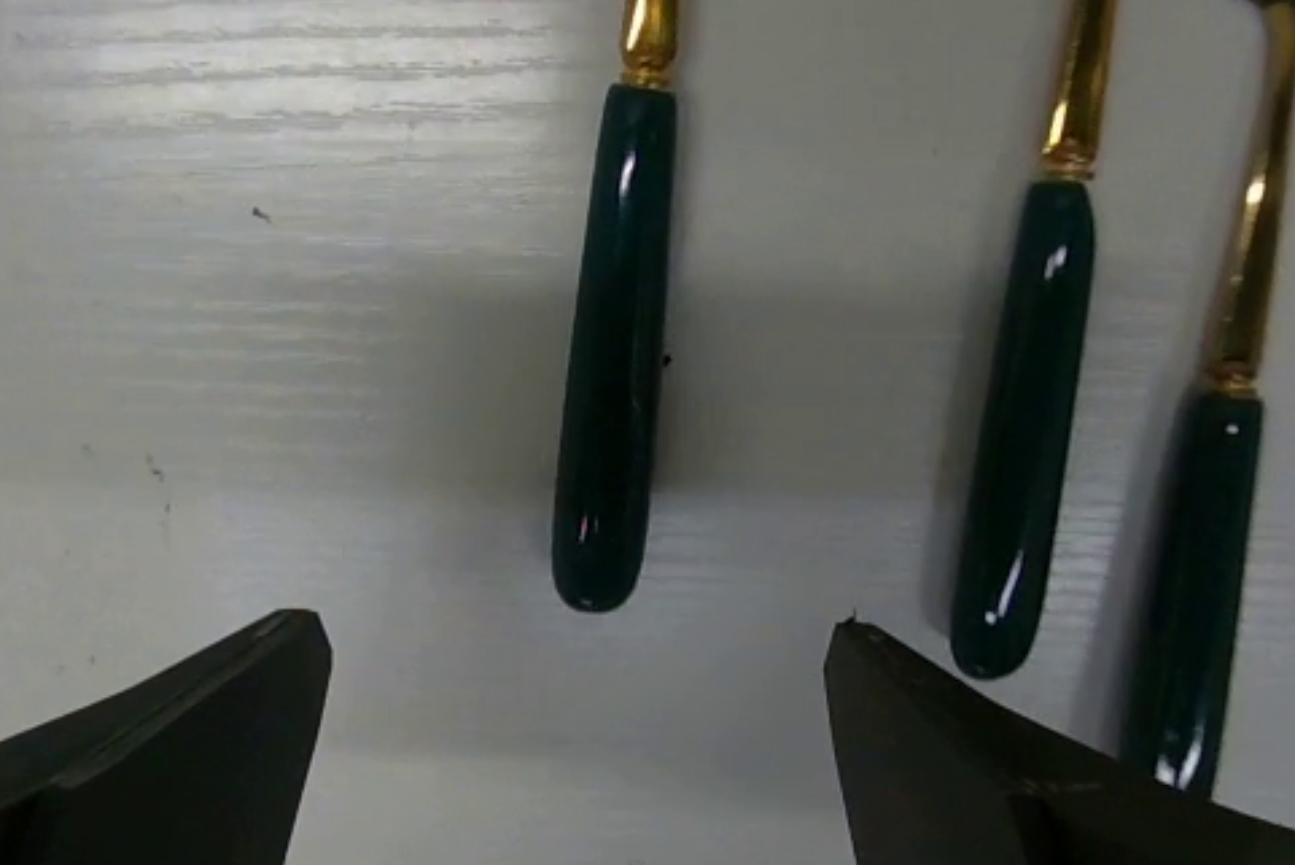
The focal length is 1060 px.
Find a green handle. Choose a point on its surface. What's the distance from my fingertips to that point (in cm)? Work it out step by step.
Where the fingertips would meet: pixel (565, 643), depth: about 14.9 cm
Green handle: pixel (623, 278), depth: about 15.9 cm
Ahead = object depth - fingertip depth = 15.9 - 14.9 = 1.0 cm
Right of the fingertips: about 0.8 cm
Down from the fingertips: about -5.3 cm
Total distance = sqrt(ahead^2 + right^2 + down^2) = sqrt(1.0^2 + 0.8^2 + (-5.3)^2) = 5.5 cm
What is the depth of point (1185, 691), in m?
0.18
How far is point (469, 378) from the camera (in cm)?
17.4
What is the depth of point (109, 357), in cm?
17.5
